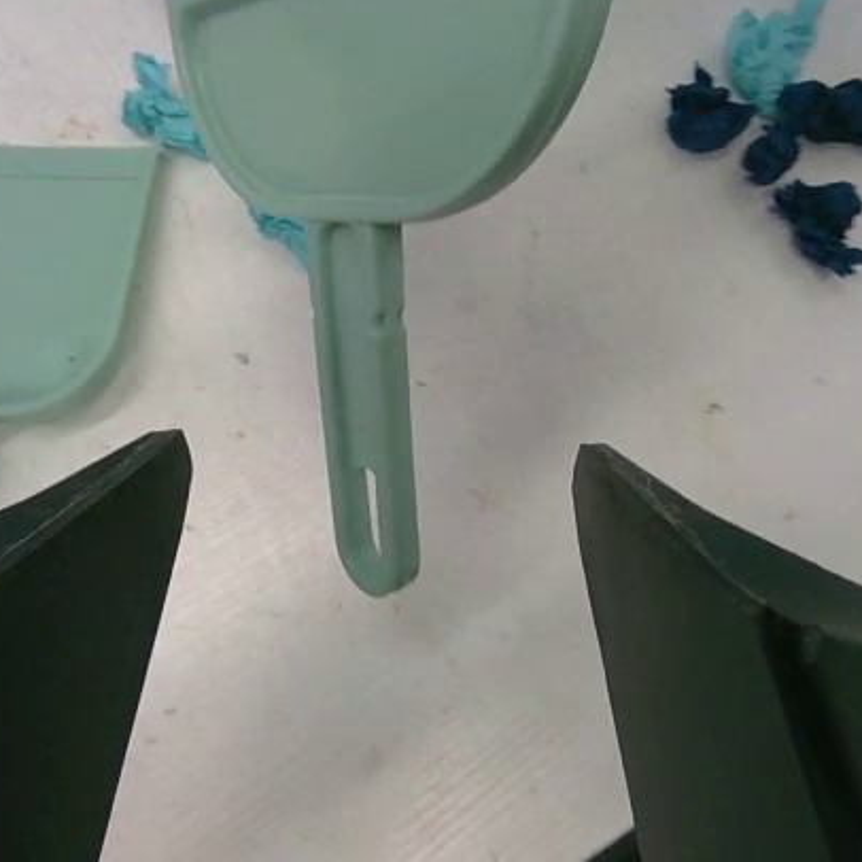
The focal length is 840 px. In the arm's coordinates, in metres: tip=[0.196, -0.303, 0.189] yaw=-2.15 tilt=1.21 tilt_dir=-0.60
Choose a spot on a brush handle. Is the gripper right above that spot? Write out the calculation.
Brush handle: pixel (368, 459)
Where the gripper would land: (374, 484)
Gap right in the image ≈ -0.002 m
Gap up in the image ≈ 0.005 m
Image right, in the arm's axes = (cos(yaw), sin(yaw)) = (cos(-2.15), sin(-2.15)) = (-0.547, -0.837)
Image up, in the arm's axes = (-sin(yaw), cos(yaw)) = (0.837, -0.547)
Move = gap right · image right + gap up · image up = -0.002 · (-0.547, -0.837) + 0.005 · (0.837, -0.547) = (0.005, -0.001) m
New position = tip + move = (0.196, -0.303) + (0.005, -0.001) = (0.201, -0.304) m
Length of the move = √(0.005² + (-0.001)²) = 0.005 m
Lined up (within 0.02 m)? 0.005 < 0.02, so yes
